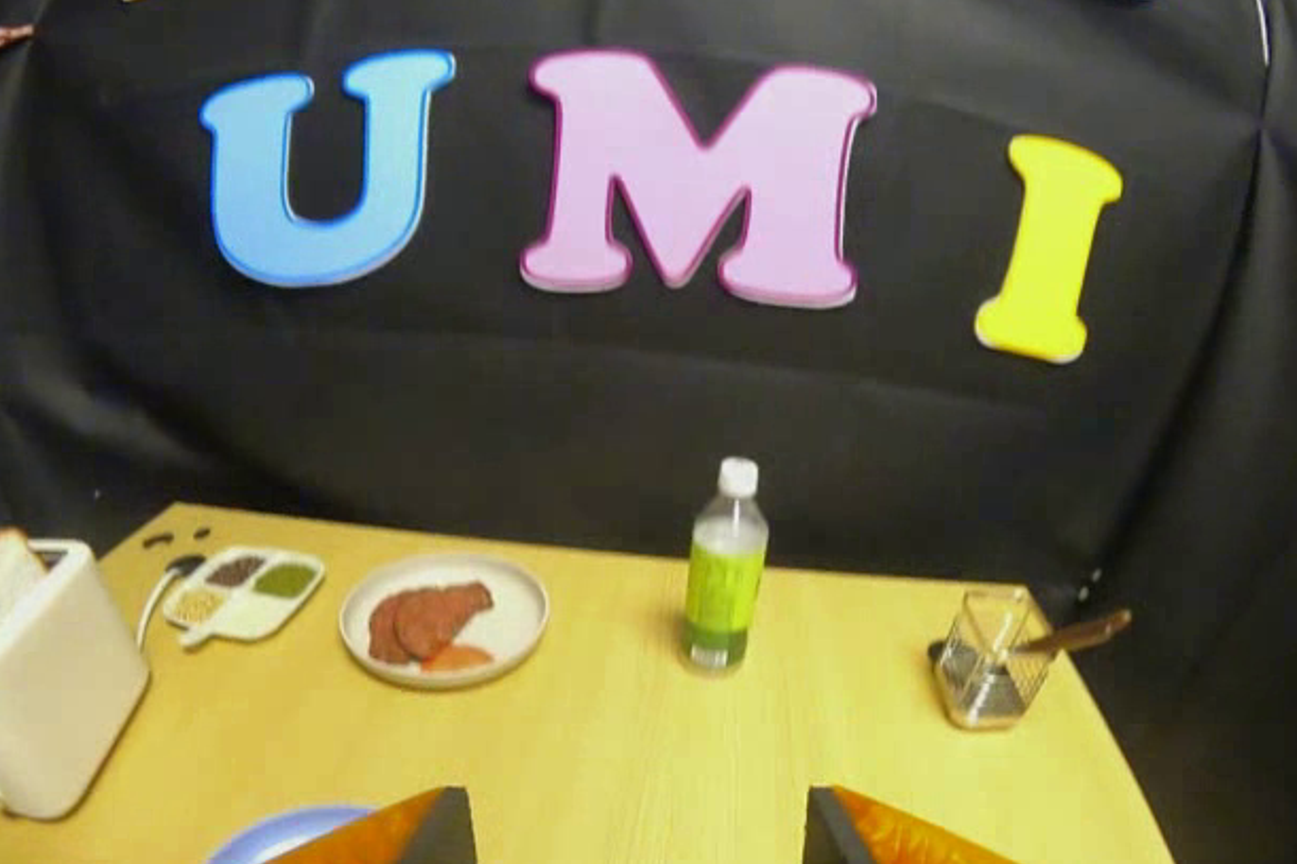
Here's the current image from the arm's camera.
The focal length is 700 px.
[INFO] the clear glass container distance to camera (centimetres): 53.7
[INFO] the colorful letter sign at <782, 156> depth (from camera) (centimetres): 60.8
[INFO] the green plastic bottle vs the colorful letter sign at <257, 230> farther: colorful letter sign
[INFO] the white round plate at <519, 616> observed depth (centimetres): 67.7
